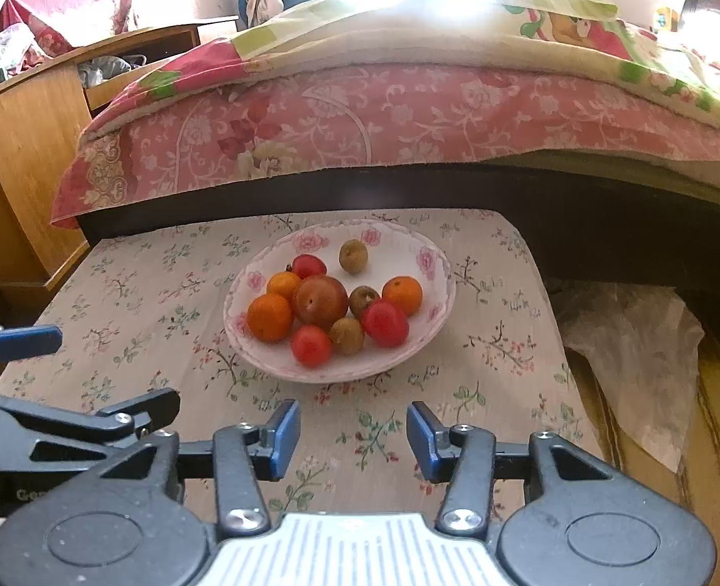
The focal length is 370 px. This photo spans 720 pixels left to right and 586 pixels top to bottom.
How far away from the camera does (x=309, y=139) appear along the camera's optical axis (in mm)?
388

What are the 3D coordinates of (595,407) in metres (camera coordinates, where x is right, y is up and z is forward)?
(0.373, -0.173, 0.482)

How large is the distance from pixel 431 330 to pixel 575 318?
0.420 m

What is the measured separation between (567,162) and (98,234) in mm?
666

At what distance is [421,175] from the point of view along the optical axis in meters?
0.392

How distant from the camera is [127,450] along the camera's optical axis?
0.231 ft

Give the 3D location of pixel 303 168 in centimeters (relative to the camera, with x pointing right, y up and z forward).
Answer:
(-6.3, 14.2, 40.2)

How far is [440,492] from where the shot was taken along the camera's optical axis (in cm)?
19.2

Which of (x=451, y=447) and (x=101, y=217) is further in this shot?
(x=101, y=217)

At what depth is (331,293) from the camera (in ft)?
0.892

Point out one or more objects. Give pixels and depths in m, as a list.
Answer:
- fruits (320, 300): 0.268 m
- plate (441, 295): 0.275 m

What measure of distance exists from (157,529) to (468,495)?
0.057m

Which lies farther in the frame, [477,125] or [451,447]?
[477,125]

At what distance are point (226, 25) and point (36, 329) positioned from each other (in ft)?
5.766

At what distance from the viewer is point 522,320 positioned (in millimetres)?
281

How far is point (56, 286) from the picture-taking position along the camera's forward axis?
2.330ft

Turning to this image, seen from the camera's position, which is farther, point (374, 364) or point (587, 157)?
point (587, 157)

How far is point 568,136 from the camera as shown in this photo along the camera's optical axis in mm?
339
